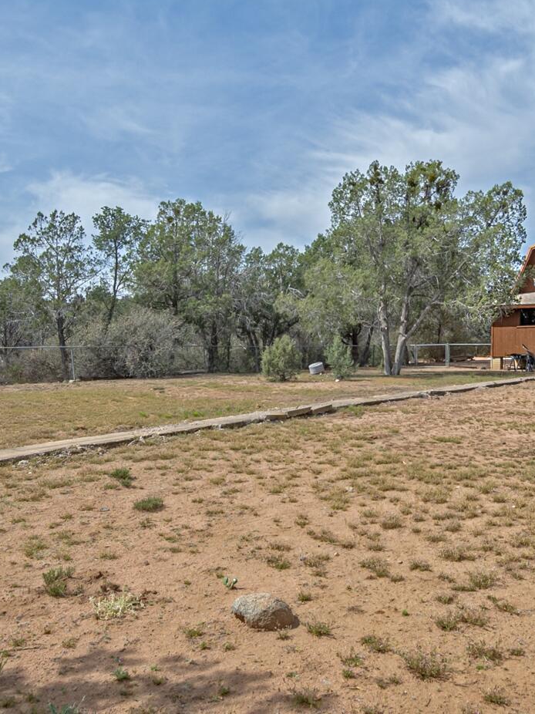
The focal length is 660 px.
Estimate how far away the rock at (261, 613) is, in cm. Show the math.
Edges: (232, 611), (293, 611)
Actual size ≈ 32.3 cm
Size in the image = 293 − 232 = 61 px
Distance from the camera = focal length × actual size / size in the image = 660 × 32.3 / 61 = 349.5 cm
